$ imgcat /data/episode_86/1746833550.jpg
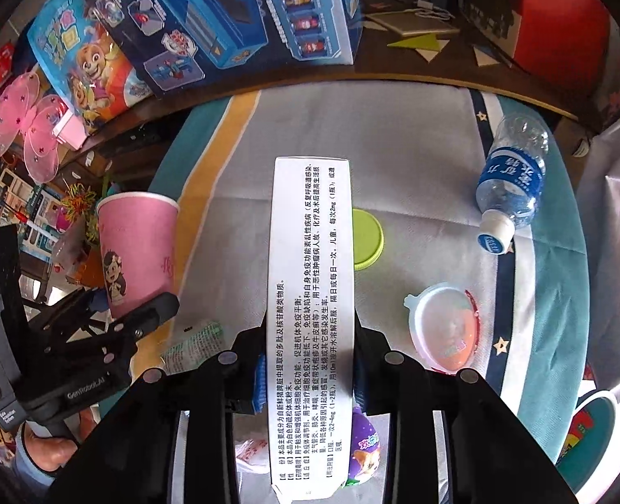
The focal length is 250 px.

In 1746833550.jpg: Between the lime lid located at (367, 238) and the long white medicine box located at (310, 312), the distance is 0.137 m.
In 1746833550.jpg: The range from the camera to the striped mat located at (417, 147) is 0.240 m.
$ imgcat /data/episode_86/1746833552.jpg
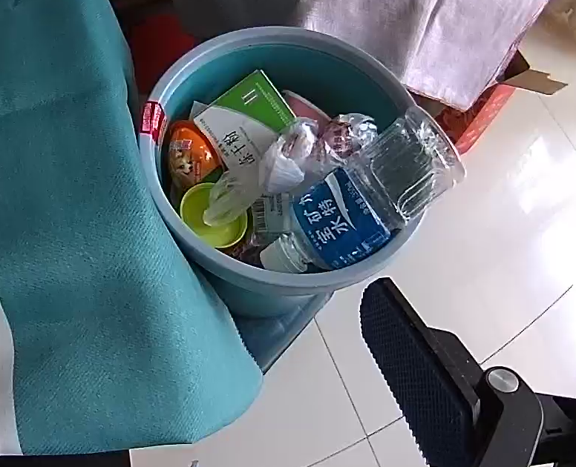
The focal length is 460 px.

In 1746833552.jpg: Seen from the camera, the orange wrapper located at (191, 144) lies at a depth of 0.362 m.
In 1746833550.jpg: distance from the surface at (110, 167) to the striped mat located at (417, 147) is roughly 1.011 m
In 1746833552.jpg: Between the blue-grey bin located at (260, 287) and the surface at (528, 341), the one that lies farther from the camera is the surface at (528, 341).
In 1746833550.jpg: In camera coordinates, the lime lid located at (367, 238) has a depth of 0.212 m.
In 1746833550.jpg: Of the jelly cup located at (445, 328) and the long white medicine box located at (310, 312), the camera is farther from the jelly cup.
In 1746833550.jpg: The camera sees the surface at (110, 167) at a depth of 0.698 m.
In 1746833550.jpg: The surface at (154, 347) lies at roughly 0.234 m from the camera.
